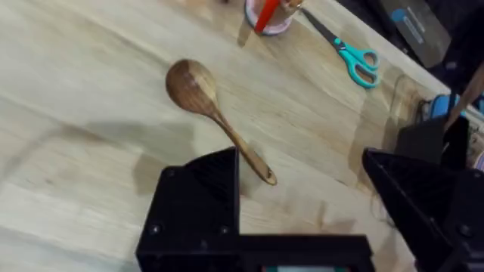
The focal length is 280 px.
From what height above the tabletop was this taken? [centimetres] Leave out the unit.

40.3

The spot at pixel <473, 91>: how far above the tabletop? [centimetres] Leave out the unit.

16.7

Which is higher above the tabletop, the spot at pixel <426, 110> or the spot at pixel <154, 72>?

spot at pixel <426, 110>

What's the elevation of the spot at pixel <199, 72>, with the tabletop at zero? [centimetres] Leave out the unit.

1.7

